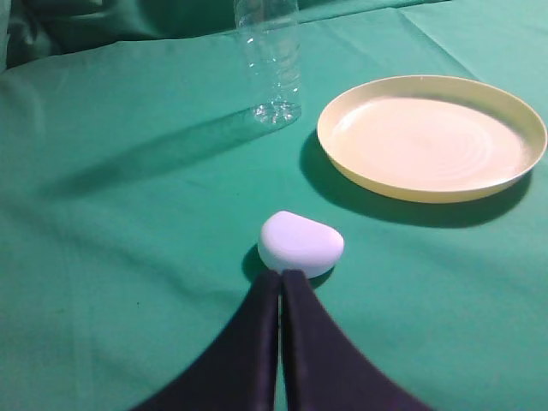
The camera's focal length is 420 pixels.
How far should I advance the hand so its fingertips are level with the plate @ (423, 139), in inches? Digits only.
10.7
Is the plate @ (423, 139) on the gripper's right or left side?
right
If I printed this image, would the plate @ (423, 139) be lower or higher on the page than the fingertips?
higher
